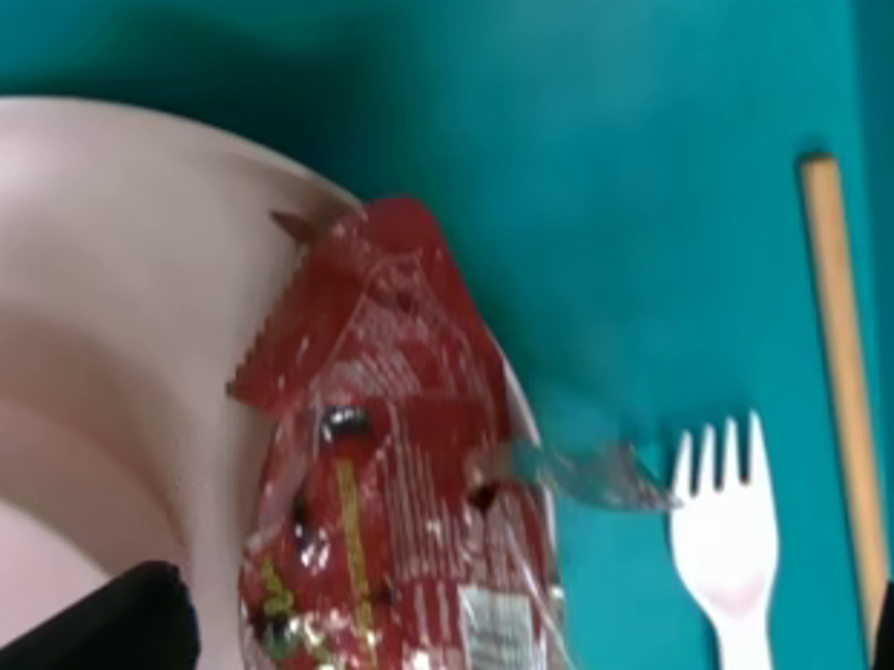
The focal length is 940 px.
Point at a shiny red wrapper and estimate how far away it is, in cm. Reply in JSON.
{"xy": [403, 651], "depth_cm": 16.0}
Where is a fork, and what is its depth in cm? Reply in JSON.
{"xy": [722, 521], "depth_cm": 21.6}
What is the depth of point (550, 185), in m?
0.194
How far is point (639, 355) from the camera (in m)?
0.207
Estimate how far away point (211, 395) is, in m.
0.193
